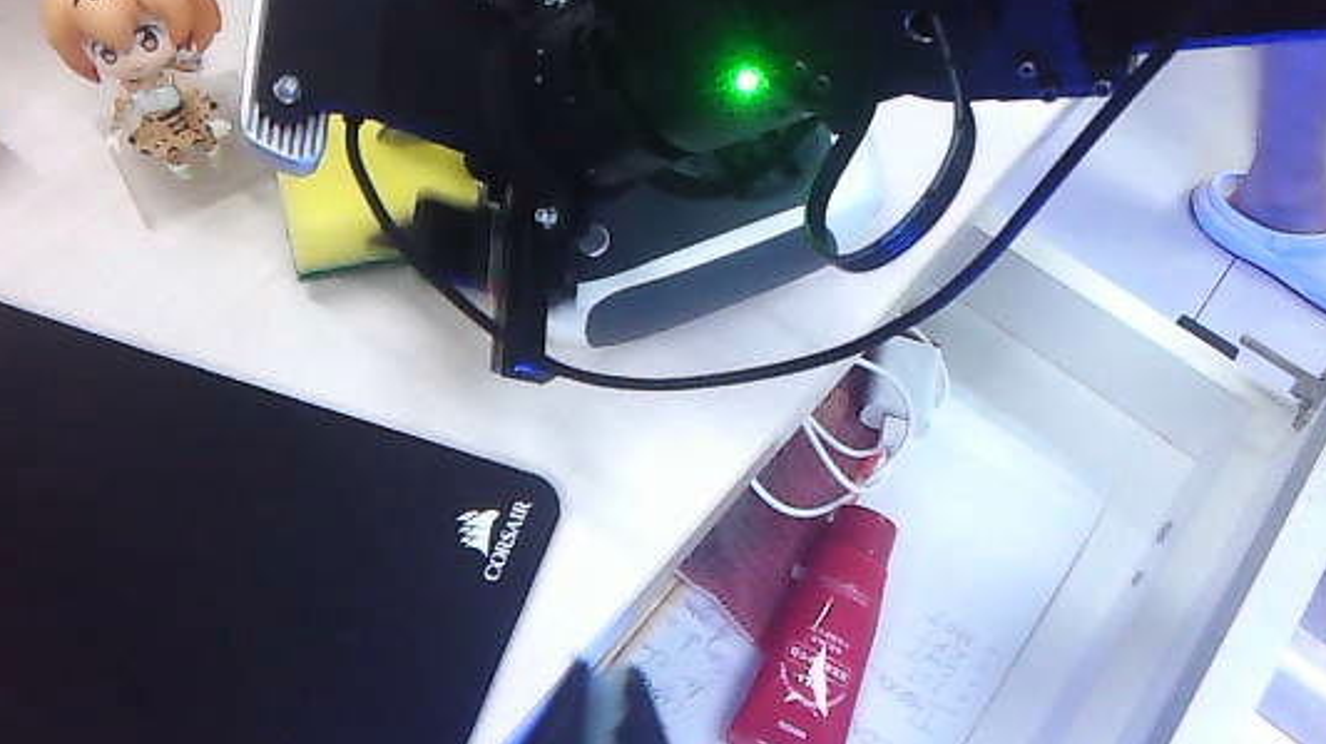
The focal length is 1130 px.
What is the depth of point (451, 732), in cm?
35.4
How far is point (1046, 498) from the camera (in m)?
0.597
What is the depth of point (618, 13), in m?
0.293
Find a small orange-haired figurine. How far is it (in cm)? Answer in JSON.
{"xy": [128, 16], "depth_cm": 40.1}
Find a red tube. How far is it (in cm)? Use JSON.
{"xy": [789, 725], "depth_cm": 50.4}
